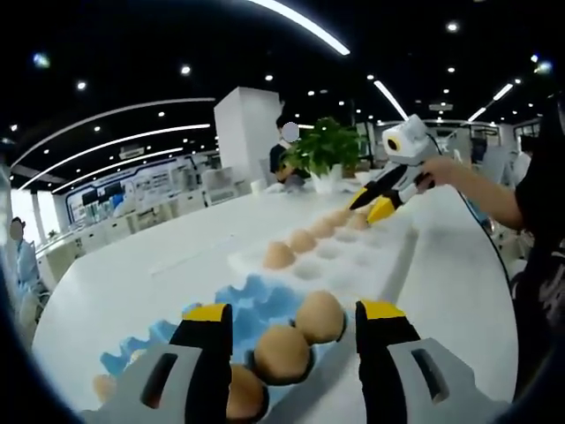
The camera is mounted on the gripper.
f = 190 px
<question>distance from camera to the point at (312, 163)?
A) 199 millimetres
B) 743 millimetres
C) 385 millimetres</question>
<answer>B)</answer>
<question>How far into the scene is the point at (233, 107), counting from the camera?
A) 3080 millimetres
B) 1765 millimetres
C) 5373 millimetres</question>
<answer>A)</answer>
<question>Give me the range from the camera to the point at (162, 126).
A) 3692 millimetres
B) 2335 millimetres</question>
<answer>A)</answer>
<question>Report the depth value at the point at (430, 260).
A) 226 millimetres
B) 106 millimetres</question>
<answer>A)</answer>
